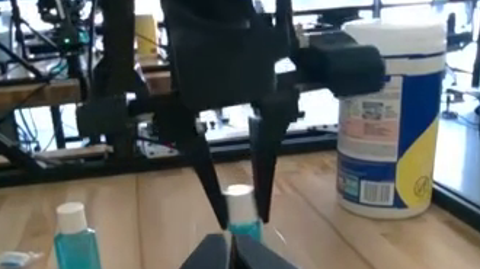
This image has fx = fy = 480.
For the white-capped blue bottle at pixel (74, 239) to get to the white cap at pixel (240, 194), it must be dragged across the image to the right.
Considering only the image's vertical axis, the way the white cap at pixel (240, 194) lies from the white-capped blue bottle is up.
